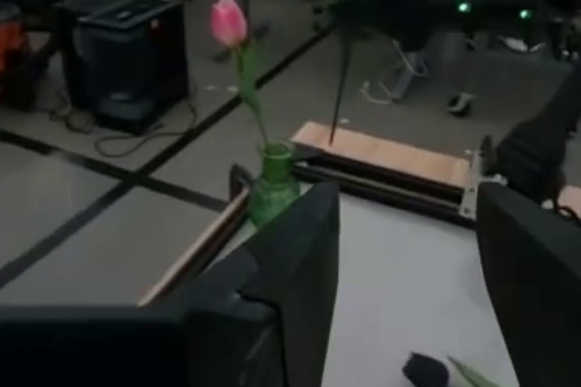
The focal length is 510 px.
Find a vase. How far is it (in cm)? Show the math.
Position in the image: (274, 187)
Endpoints: (252, 185), (299, 185)
Apparent size = 299 - 252 = 47 px
Real size: about 6.3 cm
Distance = focal length * real size / apparent size = 510 * 6.3 / 47 = 68.4 cm
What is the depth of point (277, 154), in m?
0.64
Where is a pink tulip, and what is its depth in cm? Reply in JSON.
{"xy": [229, 25], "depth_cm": 51.1}
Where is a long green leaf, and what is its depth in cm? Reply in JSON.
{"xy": [469, 372], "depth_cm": 54.5}
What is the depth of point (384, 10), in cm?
50.4
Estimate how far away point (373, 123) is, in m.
2.75
